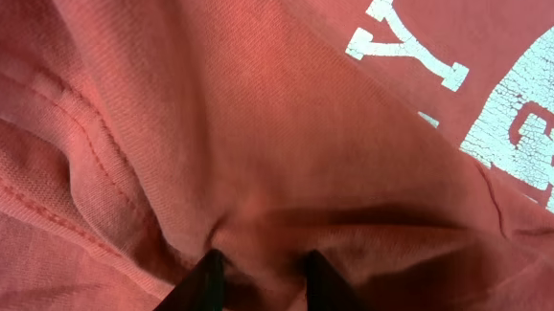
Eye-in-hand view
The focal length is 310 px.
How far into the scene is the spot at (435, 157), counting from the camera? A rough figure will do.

Around 4 inches.

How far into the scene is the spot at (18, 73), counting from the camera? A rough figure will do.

Around 3 inches.

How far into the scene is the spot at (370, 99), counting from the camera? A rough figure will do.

Around 4 inches.

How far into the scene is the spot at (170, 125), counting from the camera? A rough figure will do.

Around 3 inches.

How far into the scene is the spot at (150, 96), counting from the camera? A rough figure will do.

Around 3 inches.

